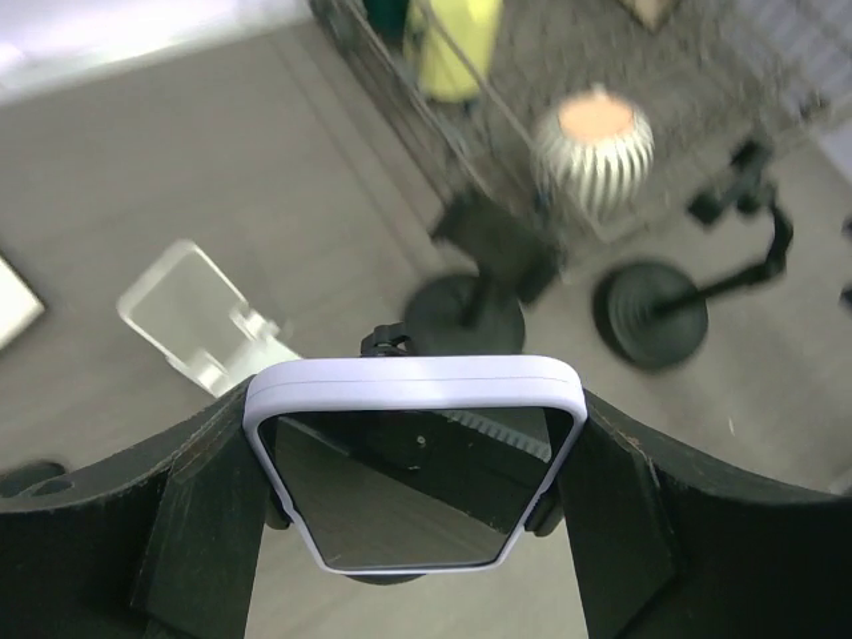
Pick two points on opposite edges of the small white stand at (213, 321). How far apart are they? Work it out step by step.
Physical size: about 6.7 cm
Edge pixels: (172, 364), (241, 294)
Apparent size = sqrt((241 - 172)^2 + (364 - 294)^2) = 98 px
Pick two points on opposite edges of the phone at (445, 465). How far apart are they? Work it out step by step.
Physical size: about 7.1 cm
Edge pixels: (264, 470), (562, 462)
Apparent size = sqrt((562 - 264)^2 + (470 - 462)^2) = 298 px
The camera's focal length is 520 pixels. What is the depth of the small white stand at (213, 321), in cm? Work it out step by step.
Distance from the camera = focal length * physical size / apparent size = 520 * 6.7 / 98 = 35.6 cm
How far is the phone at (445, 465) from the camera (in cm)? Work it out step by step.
Distance from the camera = focal length * physical size / apparent size = 520 * 7.1 / 298 = 12.4 cm
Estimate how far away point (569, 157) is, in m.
0.412
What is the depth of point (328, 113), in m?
0.538
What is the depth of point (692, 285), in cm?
51.6
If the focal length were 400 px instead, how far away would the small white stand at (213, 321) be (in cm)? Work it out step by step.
Distance from the camera = focal length * physical size / apparent size = 400 * 6.7 / 98 = 27.3 cm
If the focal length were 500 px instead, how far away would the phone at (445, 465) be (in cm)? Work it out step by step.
Distance from the camera = focal length * physical size / apparent size = 500 * 7.1 / 298 = 11.9 cm
